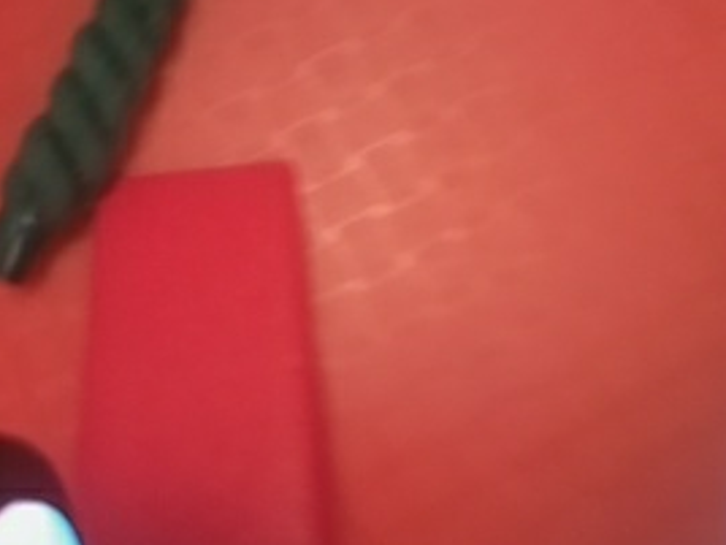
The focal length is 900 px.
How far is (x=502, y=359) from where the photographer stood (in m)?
0.134

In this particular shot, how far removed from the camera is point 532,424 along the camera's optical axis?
13.3 cm

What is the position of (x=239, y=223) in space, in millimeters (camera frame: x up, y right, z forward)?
(7, -18, 132)

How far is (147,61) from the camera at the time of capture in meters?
0.134

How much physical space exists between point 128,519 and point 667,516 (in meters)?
0.076

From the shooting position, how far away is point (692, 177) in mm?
136

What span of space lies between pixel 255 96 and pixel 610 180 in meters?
0.057

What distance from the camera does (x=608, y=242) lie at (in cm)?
13.5

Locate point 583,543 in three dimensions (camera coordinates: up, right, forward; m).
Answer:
(-0.040, 0.032, 0.132)

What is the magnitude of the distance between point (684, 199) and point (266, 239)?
0.064m

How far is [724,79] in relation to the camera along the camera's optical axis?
137mm

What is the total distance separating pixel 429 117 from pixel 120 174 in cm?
4.8

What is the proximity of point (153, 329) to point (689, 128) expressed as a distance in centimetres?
8.7

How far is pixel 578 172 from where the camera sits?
5.36 inches

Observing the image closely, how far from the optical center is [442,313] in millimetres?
135

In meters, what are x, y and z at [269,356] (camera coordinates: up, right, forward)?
(-0.012, -0.013, 0.128)

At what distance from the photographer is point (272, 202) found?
13.2cm

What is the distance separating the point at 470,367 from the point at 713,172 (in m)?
0.049
